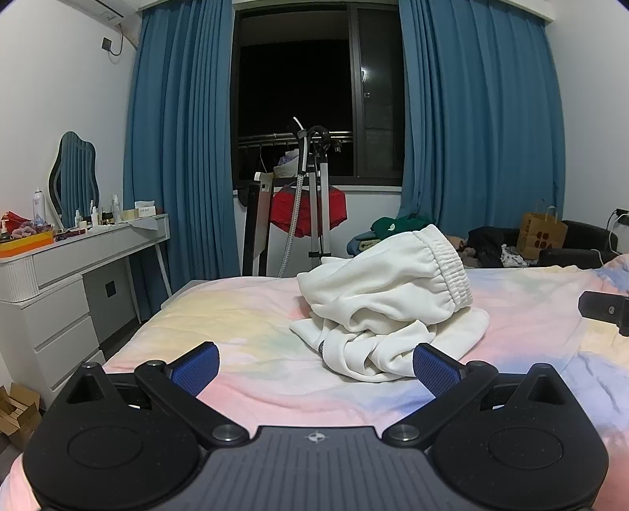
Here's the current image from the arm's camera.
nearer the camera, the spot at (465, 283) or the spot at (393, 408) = spot at (393, 408)
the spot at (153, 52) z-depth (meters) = 1.79
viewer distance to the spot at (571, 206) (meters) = 1.72
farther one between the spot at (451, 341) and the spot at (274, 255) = spot at (274, 255)
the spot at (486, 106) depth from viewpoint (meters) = 1.71
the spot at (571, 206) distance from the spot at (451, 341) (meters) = 2.29
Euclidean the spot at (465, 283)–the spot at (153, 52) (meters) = 2.68
